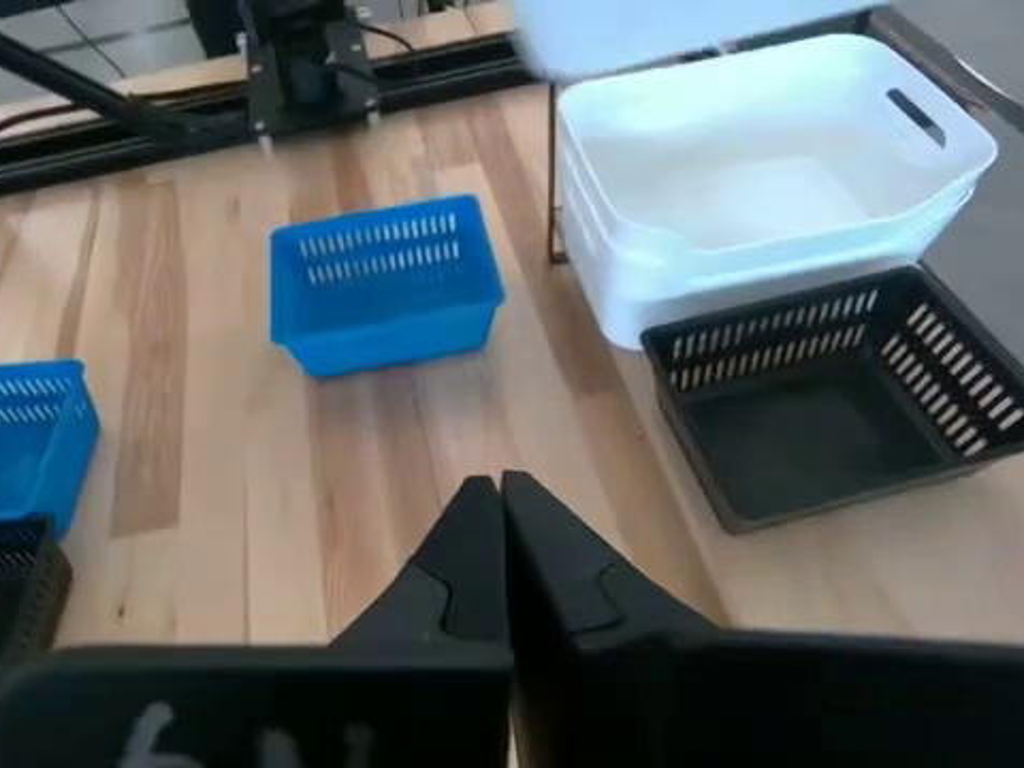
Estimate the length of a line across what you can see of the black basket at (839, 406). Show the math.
True size ≈ 11.1 cm
Opposite edges: (829, 287), (884, 493)
Size in pixels = sqrt((884 - 829)^2 + (493 - 287)^2) = 213 px
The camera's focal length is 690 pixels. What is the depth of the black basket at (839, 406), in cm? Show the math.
Depth = focal length * true size / size in pixels = 690 * 11.1 / 213 = 36.0 cm
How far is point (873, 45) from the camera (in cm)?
38.9
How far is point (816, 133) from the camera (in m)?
0.43
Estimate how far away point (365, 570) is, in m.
0.41
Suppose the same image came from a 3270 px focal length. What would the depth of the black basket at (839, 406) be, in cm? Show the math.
Depth = focal length * true size / size in pixels = 3270 * 11.1 / 213 = 170.4 cm
